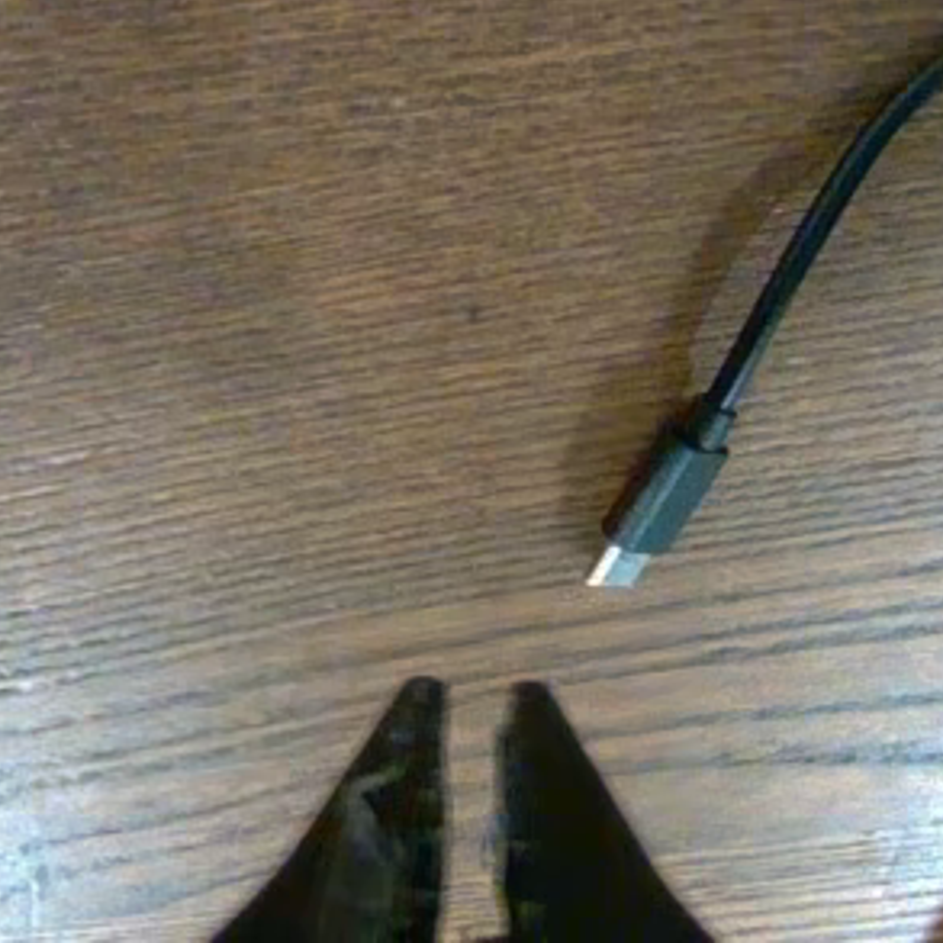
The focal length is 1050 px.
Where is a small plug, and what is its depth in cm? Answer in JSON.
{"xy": [664, 494], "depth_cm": 13.1}
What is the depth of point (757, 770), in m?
0.14
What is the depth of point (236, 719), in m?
0.14
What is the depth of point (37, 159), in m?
0.12
